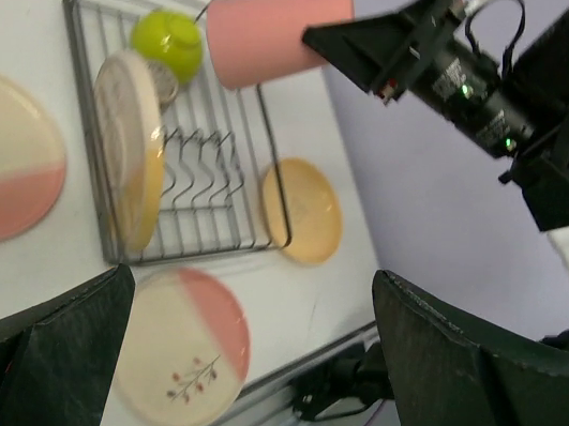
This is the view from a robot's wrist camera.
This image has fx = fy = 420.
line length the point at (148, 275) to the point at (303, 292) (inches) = 11.5
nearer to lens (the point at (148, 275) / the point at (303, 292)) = point at (148, 275)
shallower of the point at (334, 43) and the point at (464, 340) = point at (464, 340)
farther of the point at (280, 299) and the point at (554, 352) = point at (280, 299)
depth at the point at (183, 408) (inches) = 20.8
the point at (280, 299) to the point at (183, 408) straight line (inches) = 9.3
